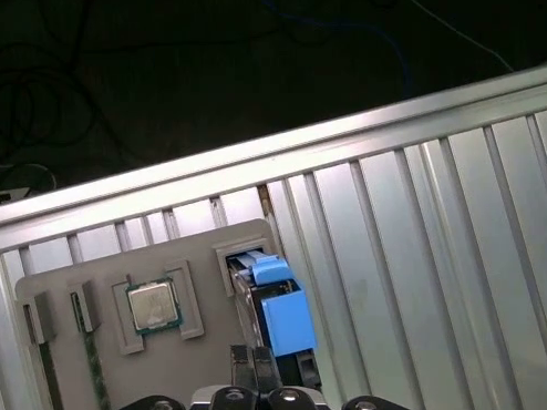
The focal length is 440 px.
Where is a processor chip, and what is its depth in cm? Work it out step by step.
Location: (154, 307)
Opposite edges: (147, 282), (159, 330)
Size in the image = √((159 - 147)² + (330 - 282)²) = 49 px
Physical size ≈ 3.7 cm
Distance from the camera = focal length · physical size / size in the image = 440 · 3.7 / 49 = 33.2 cm
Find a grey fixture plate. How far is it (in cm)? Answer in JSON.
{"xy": [176, 381], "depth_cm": 34.0}
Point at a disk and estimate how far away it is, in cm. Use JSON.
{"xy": [284, 321], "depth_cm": 19.7}
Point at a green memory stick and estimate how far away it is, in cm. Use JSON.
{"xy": [95, 369], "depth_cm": 32.5}
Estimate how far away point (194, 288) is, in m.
0.343
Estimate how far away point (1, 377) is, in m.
0.344
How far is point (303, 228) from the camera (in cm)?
35.9
